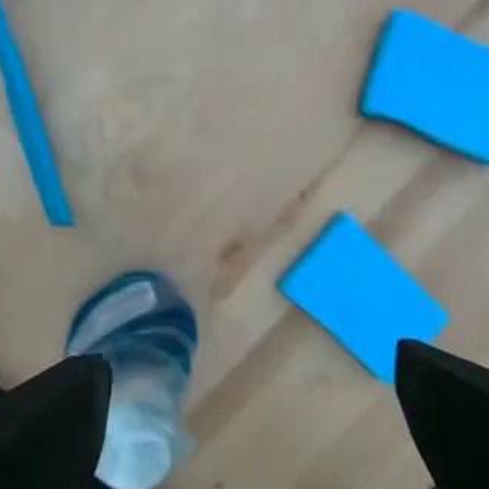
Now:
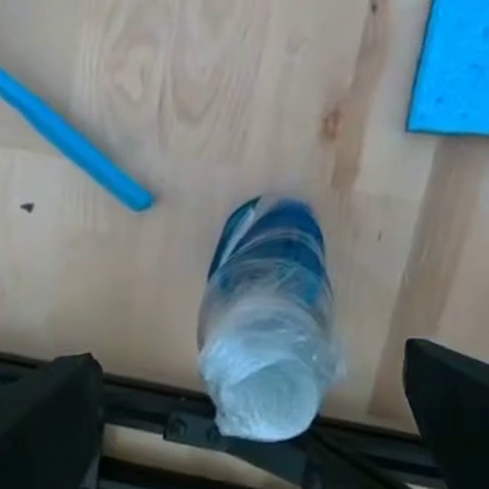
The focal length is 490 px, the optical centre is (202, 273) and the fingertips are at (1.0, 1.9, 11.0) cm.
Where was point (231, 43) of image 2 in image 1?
[202, 150]
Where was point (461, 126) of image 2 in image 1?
[308, 306]
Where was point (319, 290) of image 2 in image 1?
[183, 387]
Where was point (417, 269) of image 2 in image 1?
[230, 383]
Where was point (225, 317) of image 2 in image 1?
[125, 386]
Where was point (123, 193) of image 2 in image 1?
[49, 202]
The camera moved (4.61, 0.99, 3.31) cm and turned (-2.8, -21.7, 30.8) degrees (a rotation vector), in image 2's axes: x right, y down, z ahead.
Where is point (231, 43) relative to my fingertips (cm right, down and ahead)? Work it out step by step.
Same point in image 1: (202, 150)
Lens distortion: small
With the camera's turn undone = (202, 150) rotated by (2.8, 21.7, -30.8) degrees = (312, 86)
Shift in x = 312 - 231 = 81 px
Pixels from centre = 312 - 202 = 110 px
Depth = (focal length * move right - pixels from centre * move ahead) / shift = (490 * 4.61 - 110 * 3.31) / 81 = (2258.9 - 364.1) / 81 = 1894.8 / 81 = 23.4 cm
Right of the camera = (x - centre x) * depth / focal length = (231 - 202) * 23.4 / 490 = 1.4 cm
Down from the camera = (y - centre y) * depth / focal length = (43 - 273) * 23.4 / 490 = -11.0 cm
Offset = (right, down, depth) - fingertips = (1.4, -11.0, 23.4) - (1.0, 1.9, 11.0) = (0.4, -12.9, 12.4) cm
If I closed now, would that point be between the fingertips? no
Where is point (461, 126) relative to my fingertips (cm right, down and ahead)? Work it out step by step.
Same point in image 1: (308, 306)
Lens distortion: small
With the camera's turn undone = (308, 306) rotated by (2.8, 21.7, -30.8) degrees = (517, 162)
Shift in x = 517 - 461 = 56 px
Pixels from centre = 517 - 202 = 315 px
Depth = (focal length * move right - pixels from centre * move ahead) / shift = (490 * 4.61 - 315 * 3.31) / 56 = (2258.9 - 1042.65) / 56 = 1216.25 / 56 = 21.7 cm
Right of the camera = (x - centre x) * depth / focal length = (461 - 202) * 21.7 / 490 = 11.5 cm
Down from the camera = (y - centre y) * depth / focal length = (126 - 273) * 21.7 / 490 = -6.5 cm
Offset = (right, down, depth) - fingertips = (11.5, -6.5, 21.7) - (1.0, 1.9, 11.0) = (10.5, -8.4, 10.7) cm
If I closed now, would that point be between the fingertips? no
